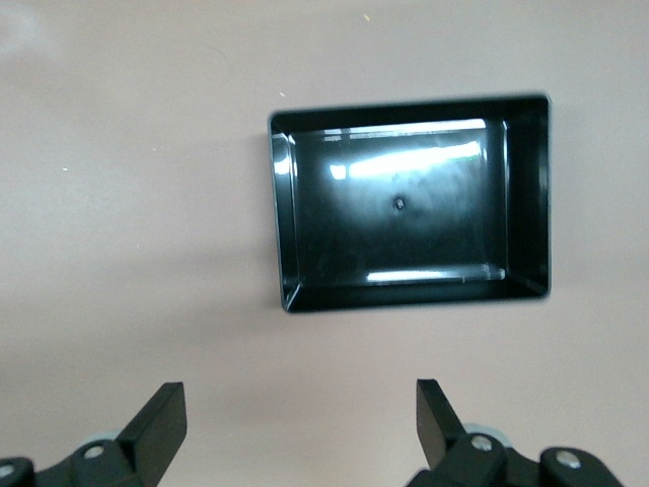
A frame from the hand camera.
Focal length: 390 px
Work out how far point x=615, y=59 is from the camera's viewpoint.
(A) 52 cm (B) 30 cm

A

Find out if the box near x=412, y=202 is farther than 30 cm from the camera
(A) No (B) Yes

B

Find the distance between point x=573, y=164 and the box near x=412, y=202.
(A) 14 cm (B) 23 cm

B

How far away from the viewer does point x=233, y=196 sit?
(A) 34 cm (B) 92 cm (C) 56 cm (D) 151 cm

C

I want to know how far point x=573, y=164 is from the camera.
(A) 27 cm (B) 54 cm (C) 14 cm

B

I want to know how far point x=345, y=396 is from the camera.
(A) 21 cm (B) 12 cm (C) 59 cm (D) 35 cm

C

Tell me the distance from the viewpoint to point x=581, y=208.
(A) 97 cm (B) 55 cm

B

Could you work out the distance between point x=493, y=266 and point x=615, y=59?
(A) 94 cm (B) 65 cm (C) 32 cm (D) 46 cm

C

